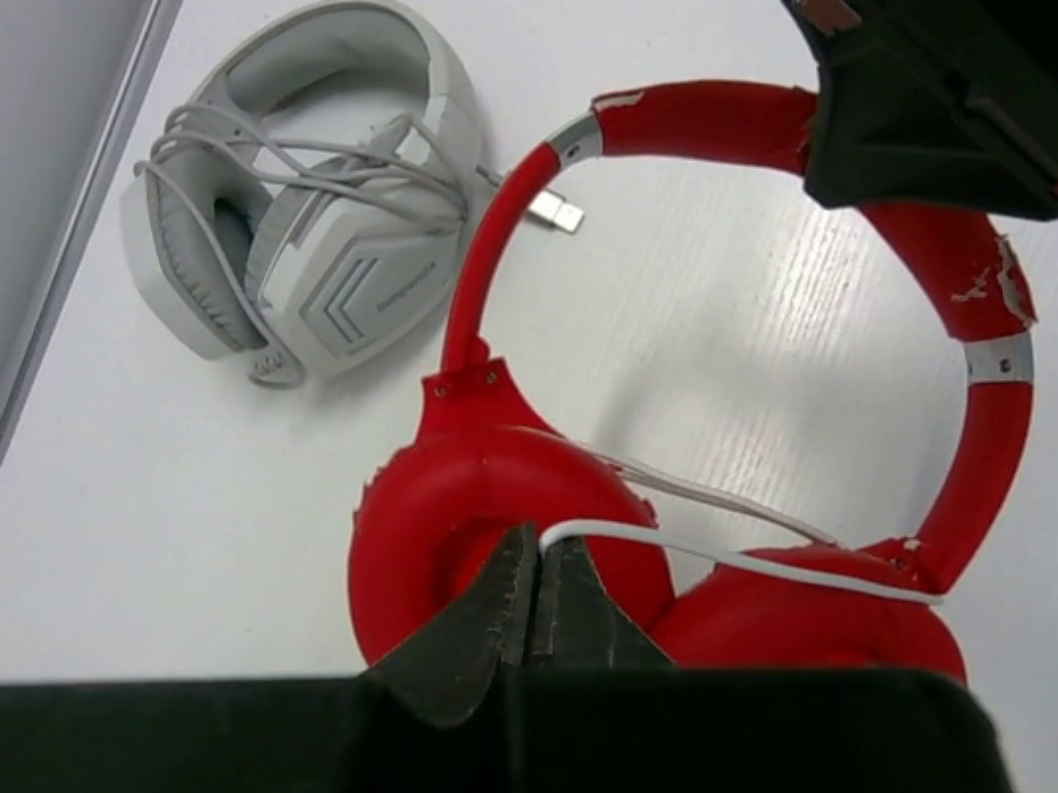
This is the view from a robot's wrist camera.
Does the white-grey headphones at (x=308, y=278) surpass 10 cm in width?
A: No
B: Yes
B: Yes
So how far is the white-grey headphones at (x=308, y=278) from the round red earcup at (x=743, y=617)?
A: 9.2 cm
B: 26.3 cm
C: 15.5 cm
B: 26.3 cm
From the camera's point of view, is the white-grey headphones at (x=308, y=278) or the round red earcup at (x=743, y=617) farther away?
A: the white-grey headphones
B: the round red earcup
A: the white-grey headphones
